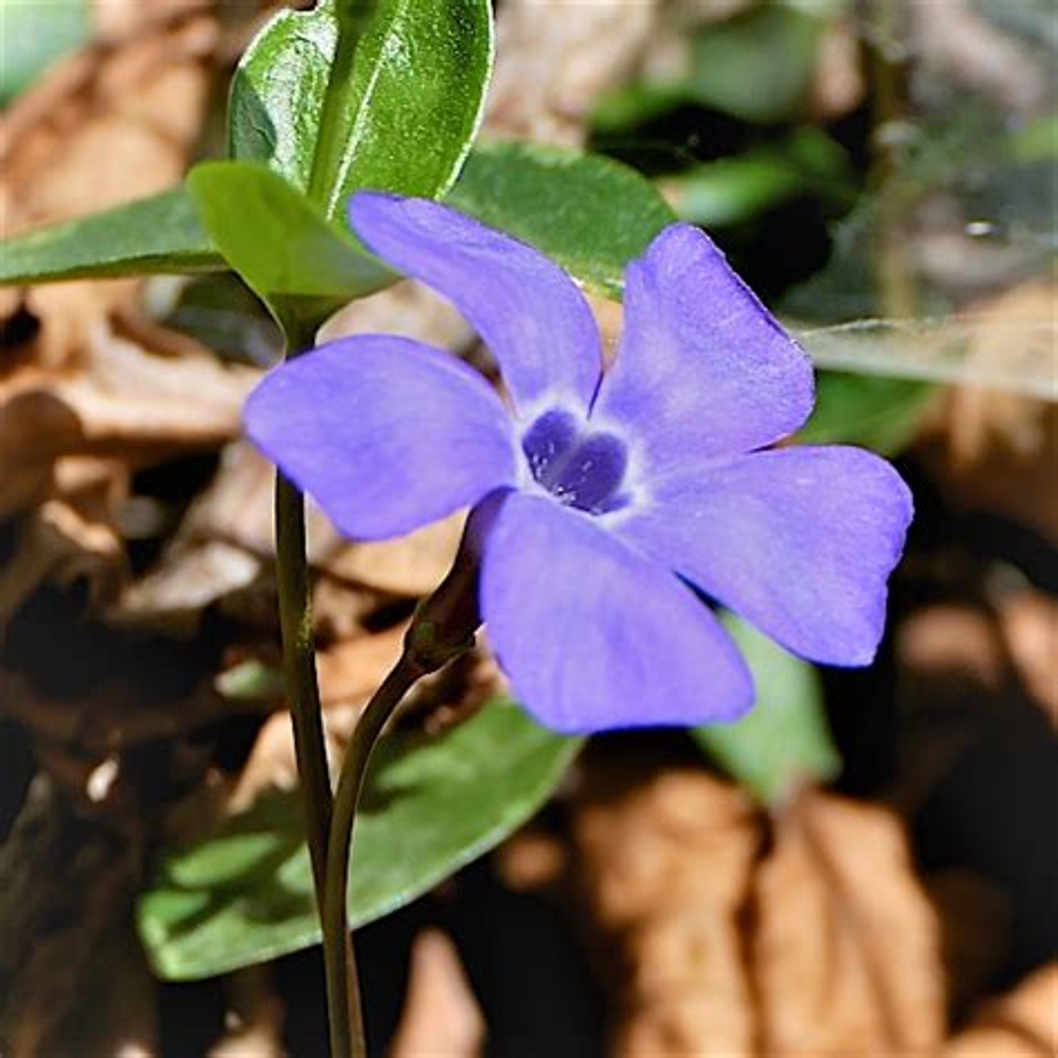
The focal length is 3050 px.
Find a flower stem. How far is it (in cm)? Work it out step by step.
Position in the image: (306, 670)
Edges: (284, 322), (347, 978)
Apparent size = √((347 − 284)² + (978 − 322)²) = 659 px
True size ≈ 3.1 cm
Depth = focal length × true size ÷ apparent size = 3050 × 3.1 ÷ 659 = 14.3 cm
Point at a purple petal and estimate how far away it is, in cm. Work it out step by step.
Position in the image: (789, 543)
Edges: (630, 516), (891, 570)
Apparent size = √((891 − 630)² + (570 − 516)²) = 267 px
True size ≈ 1.2 cm
Depth = focal length × true size ÷ apparent size = 3050 × 1.2 ÷ 267 = 13.7 cm
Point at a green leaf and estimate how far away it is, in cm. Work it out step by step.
Position in the image: (389, 844)
Edges: (148, 943), (576, 742)
Apparent size = √((576 − 148)² + (943 − 742)²) = 473 px
True size ≈ 2.8 cm
Depth = focal length × true size ÷ apparent size = 3050 × 2.8 ÷ 473 = 18.1 cm
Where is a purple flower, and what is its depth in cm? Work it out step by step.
Position in the image: (599, 469)
Edges: (340, 340), (880, 621)
Apparent size = √((880 − 340)² + (621 − 340)²) = 609 px
True size ≈ 2.6 cm
Depth = focal length × true size ÷ apparent size = 3050 × 2.6 ÷ 609 = 13.0 cm
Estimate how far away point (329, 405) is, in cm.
12.1
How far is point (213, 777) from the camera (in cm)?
16.9
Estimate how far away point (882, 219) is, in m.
0.232
